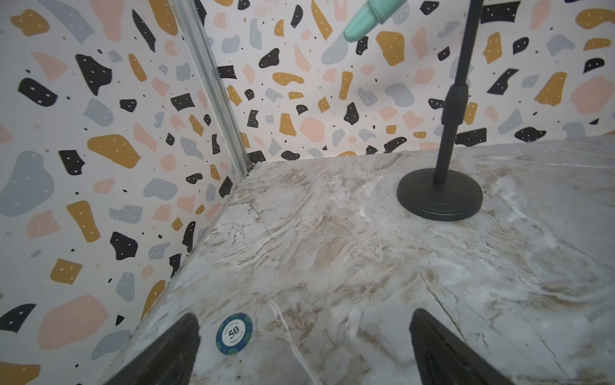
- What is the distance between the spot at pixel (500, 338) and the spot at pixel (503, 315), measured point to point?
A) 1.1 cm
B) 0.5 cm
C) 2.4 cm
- C
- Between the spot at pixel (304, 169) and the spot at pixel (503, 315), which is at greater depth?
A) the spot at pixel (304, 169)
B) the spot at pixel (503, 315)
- A
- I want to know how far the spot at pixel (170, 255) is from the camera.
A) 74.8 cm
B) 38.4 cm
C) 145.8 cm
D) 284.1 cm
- B
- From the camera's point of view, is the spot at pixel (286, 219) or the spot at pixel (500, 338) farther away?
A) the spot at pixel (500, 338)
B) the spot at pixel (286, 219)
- B
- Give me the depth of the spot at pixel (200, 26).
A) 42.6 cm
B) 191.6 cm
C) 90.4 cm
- A
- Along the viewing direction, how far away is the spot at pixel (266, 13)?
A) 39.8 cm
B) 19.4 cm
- A
